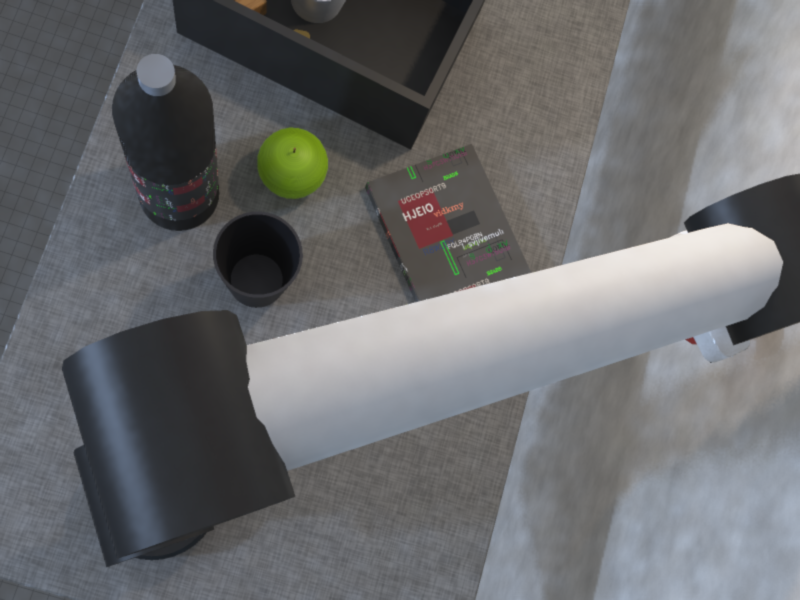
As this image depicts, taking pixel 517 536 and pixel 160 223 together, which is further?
pixel 517 536

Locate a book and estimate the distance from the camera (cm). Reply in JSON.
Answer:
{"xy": [446, 225], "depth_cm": 114.2}

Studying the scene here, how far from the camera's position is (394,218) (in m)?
1.13

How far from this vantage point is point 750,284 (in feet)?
2.37

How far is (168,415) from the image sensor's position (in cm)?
49.8

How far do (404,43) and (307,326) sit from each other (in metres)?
0.36

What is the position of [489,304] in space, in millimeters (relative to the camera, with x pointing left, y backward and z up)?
(-55, -620, -3)

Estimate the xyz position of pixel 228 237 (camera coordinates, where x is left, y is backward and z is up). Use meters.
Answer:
(0.175, -1.032, 0.064)

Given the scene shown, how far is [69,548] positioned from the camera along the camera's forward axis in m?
1.02

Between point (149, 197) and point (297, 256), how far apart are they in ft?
0.52

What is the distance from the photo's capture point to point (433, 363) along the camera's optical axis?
0.58 metres

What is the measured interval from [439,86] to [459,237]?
174 millimetres

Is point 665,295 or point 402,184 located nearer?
point 665,295

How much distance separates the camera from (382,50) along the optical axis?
1192 millimetres

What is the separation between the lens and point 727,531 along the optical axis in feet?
2.97

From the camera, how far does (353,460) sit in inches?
42.78

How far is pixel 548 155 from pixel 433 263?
0.663 ft

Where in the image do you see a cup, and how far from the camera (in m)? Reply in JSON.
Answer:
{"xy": [257, 257], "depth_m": 1.115}

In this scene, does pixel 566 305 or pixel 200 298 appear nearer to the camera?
pixel 566 305
